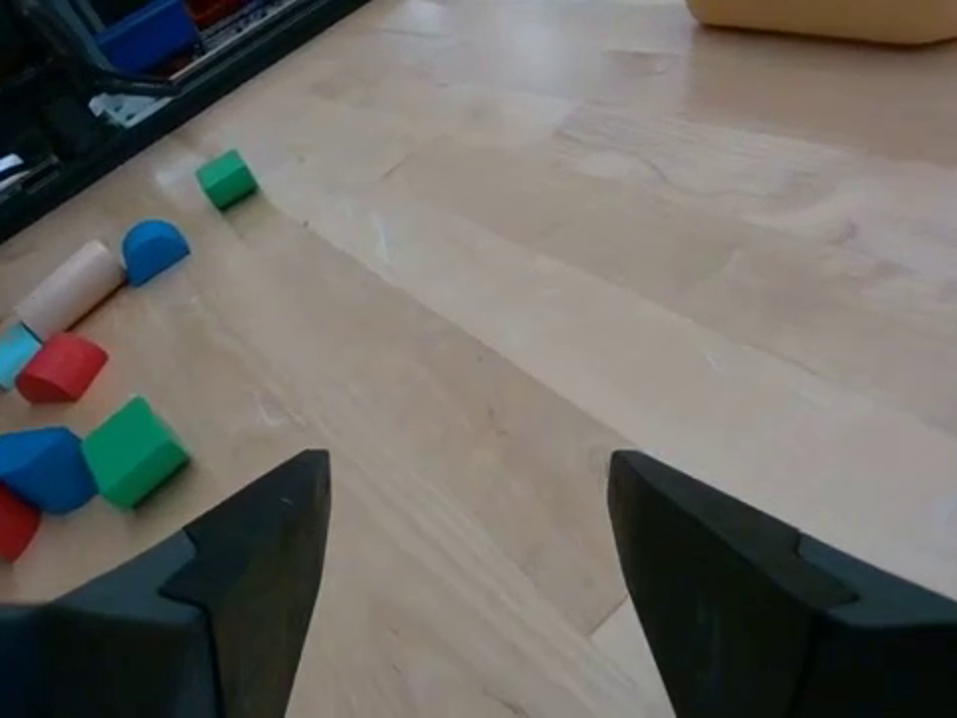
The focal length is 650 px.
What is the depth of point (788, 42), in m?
0.29
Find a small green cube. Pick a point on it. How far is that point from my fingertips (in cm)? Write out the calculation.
Where the fingertips would meet: at (470, 472), depth ≈ 10.9 cm
Small green cube: at (226, 178), depth ≈ 39.1 cm
Ahead = object depth − fingertip depth = 39.1 − 10.9 = 28.2 cm
Right of the fingertips ≈ -12.0 cm
Down from the fingertips ≈ -12.9 cm
Distance = √(ahead² + right² + down²) = √(28.2² + (-12.0)² + (-12.9)²) = 33.3 cm
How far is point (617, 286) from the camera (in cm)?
22.6
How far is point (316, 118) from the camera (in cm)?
45.7
